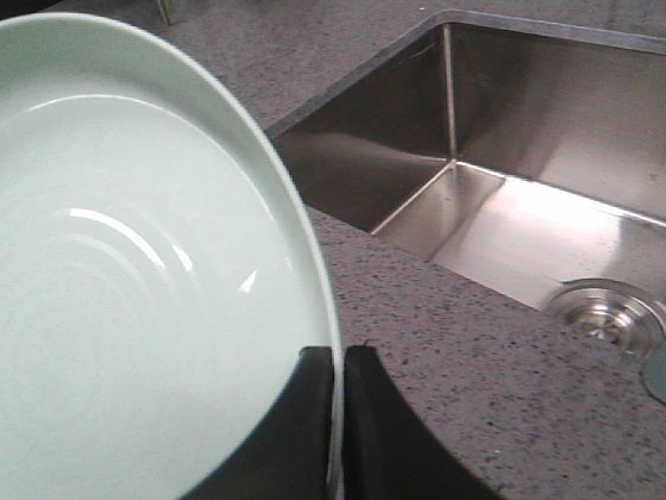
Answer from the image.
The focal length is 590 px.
Taking depth into account, the plate at pixel 117,295 and the round drain at pixel 609,311 are 0.529 m apart.
The camera sees the round drain at pixel 609,311 at a depth of 0.569 m.
Of point 516,443 and point 413,4, the one farther from the camera is point 413,4.
The camera sees the plate at pixel 117,295 at a depth of 0.154 m.
In camera coordinates, point 457,437 has a depth of 0.276 m.
Relative to the camera, point 105,20 sits at a depth of 0.144 m.
